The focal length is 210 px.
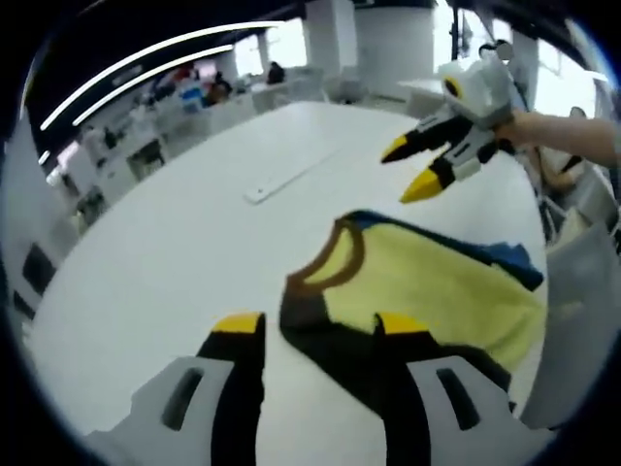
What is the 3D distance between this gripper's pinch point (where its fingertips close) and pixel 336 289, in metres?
0.119

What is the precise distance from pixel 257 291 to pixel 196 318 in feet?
0.332

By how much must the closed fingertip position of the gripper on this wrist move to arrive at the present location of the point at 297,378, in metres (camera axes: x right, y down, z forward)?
(-0.020, 0.111, 0.053)

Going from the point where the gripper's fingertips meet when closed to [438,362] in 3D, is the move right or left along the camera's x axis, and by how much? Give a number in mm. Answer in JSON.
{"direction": "right", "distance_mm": 50}

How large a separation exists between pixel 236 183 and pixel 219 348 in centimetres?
44.4

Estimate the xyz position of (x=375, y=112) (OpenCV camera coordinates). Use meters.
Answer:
(0.250, -0.503, 0.779)

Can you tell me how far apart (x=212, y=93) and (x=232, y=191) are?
2.124m

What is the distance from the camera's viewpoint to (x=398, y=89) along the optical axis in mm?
3840

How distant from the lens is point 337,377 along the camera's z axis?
0.172 m

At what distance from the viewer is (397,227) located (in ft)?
0.940

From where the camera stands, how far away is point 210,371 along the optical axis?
0.177 feet

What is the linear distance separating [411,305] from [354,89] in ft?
11.422

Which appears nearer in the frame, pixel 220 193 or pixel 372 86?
pixel 220 193

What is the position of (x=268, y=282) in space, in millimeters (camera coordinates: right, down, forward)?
(-68, 74, 267)

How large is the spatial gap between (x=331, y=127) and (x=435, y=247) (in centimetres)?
56.2

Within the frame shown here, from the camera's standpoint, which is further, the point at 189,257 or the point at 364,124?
the point at 364,124

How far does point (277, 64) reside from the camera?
10.702 ft

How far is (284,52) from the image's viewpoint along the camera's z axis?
4.127 metres

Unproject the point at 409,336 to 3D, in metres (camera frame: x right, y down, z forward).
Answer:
(0.043, 0.051, 0.080)

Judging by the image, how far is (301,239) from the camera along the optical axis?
31.6 cm

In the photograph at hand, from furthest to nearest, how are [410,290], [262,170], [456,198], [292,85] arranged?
[292,85] > [262,170] > [456,198] > [410,290]

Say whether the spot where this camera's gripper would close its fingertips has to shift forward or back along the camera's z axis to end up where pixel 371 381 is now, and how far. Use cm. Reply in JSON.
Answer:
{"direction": "forward", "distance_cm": 3.5}

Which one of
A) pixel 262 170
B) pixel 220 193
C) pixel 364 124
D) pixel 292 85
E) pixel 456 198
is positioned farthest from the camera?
pixel 292 85

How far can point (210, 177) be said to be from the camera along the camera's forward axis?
496mm

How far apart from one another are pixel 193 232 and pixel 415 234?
0.388 meters

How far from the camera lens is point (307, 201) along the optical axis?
14.92 inches
